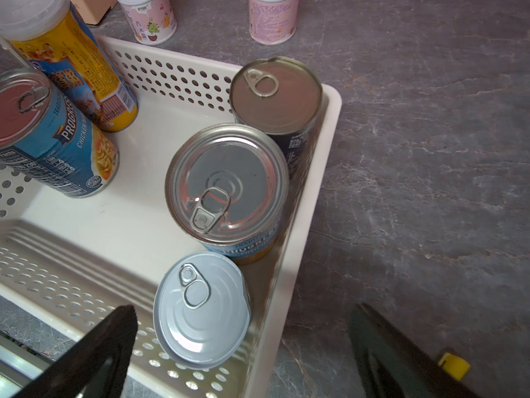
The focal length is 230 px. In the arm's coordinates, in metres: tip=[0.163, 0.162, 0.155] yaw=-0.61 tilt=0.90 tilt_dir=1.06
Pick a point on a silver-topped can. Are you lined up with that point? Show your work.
Silver-topped can: pixel (227, 172)
Spot straight below the gripper: (253, 311)
Gap right in the image ≈ -0.014 m
Gap up in the image ≈ 0.084 m
Image right, in the arm's axes = (cos(yaw), sin(yaw)) = (cos(-0.61), sin(-0.61)) = (0.820, -0.573)
Image up, in the arm's axes = (-sin(yaw), cos(yaw)) = (0.573, 0.820)
Move = gap right * image right + gap up * image up = -0.014 * (0.820, -0.573) + 0.084 * (0.573, 0.820) = (0.037, 0.077) m
New position = tip + move = (0.163, 0.162) + (0.037, 0.077) = (0.200, 0.239) m
Length of the move = sqrt(0.037^2 + 0.077^2) = 0.085 m
Lined up (within 0.02 m)? 0.085 >= 0.02, so no
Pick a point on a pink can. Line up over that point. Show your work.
Pink can: pixel (273, 0)
Spot straight below the gripper: (253, 311)
Gap right in the image ≈ 0.035 m
Gap up in the image ≈ 0.350 m
Image right, in the arm's axes = (cos(yaw), sin(yaw)) = (cos(-0.61), sin(-0.61)) = (0.820, -0.573)
Image up, in the arm's axes = (-sin(yaw), cos(yaw)) = (0.573, 0.820)
Move = gap right * image right + gap up * image up = 0.035 * (0.820, -0.573) + 0.350 * (0.573, 0.820) = (0.229, 0.267) m
New position = tip + move = (0.163, 0.162) + (0.229, 0.267) = (0.392, 0.429) m
Length of the move = sqrt(0.229^2 + 0.267^2) = 0.352 m
Lined up to begin with (within 0.02 m)? 0.352 >= 0.02, so no
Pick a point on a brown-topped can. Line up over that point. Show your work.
Brown-topped can: pixel (19, 120)
Spot straight below the gripper: (253, 311)
Gap right in the image ≈ -0.203 m
Gap up in the image ≈ 0.141 m
Image right, in the arm's axes = (cos(yaw), sin(yaw)) = (cos(-0.61), sin(-0.61)) = (0.820, -0.573)
Image up, in the arm's axes = (-sin(yaw), cos(yaw)) = (0.573, 0.820)
Move = gap right * image right + gap up * image up = -0.203 * (0.820, -0.573) + 0.141 * (0.573, 0.820) = (-0.086, 0.232) m
New position = tip + move = (0.163, 0.162) + (-0.086, 0.232) = (0.077, 0.394) m
Length of the move = sqrt((-0.086)^2 + 0.232^2) = 0.247 m
Lined up to begin with (within 0.02 m)? 0.247 >= 0.02, so no
